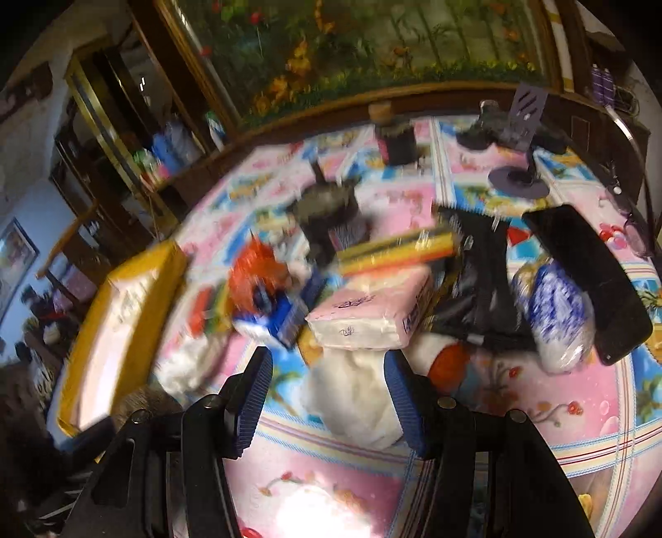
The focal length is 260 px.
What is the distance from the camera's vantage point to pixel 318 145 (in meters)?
0.51

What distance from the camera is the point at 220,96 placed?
1101 mm

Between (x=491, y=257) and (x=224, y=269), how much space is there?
29.3 cm

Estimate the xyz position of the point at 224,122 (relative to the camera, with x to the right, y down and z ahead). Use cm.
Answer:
(-61.9, -98.6, 121.3)

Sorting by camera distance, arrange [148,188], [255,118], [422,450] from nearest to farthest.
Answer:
[422,450]
[255,118]
[148,188]

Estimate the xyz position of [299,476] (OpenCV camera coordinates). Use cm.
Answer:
(-1.7, 12.1, 12.7)

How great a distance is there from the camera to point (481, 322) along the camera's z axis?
4.94 inches

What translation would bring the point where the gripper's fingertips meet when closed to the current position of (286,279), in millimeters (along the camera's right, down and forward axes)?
(-31, -41, 60)

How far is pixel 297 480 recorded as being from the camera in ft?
0.41

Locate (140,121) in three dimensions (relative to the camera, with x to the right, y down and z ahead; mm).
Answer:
(-1612, -1425, 1390)

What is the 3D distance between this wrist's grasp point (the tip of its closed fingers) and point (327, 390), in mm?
23

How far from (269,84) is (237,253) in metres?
1.26

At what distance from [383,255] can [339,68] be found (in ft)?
4.23

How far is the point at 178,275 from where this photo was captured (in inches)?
12.99

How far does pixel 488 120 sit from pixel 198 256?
1.727 ft

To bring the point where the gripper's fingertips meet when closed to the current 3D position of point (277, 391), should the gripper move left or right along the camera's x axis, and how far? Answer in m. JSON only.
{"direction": "left", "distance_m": 0.038}

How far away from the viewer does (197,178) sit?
4.604ft

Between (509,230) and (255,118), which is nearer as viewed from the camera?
(509,230)

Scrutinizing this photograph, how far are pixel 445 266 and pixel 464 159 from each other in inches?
9.43

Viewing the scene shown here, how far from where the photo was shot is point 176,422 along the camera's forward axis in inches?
2.50

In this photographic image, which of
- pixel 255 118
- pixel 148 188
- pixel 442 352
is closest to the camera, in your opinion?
pixel 442 352

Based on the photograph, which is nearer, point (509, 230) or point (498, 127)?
point (509, 230)

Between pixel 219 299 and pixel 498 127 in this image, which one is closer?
pixel 219 299

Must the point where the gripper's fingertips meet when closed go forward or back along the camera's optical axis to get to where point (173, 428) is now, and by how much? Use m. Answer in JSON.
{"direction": "back", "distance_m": 0.069}

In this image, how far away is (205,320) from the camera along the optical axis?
20.1 centimetres

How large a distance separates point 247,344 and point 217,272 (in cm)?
13.9

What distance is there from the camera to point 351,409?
0.410 feet
